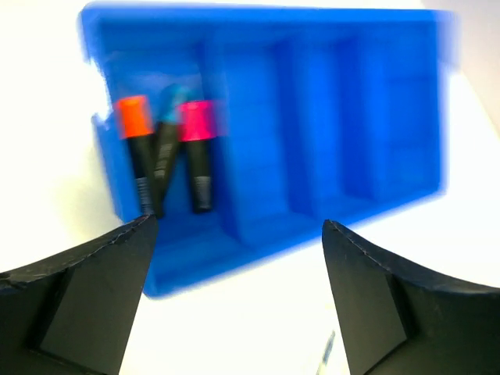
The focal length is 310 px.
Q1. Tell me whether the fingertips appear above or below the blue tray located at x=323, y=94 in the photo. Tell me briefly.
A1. The fingertips appear below the blue tray located at x=323, y=94 in the photo.

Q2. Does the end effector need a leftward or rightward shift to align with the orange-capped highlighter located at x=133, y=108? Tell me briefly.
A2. It's left for the orange-capped highlighter located at x=133, y=108.

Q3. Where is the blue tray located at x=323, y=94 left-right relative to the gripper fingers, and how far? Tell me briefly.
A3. It's 90 mm right.

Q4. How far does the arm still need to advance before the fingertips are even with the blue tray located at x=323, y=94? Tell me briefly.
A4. I'd say 233 mm.

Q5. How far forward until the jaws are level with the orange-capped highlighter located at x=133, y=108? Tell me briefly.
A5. Close to 130 mm.

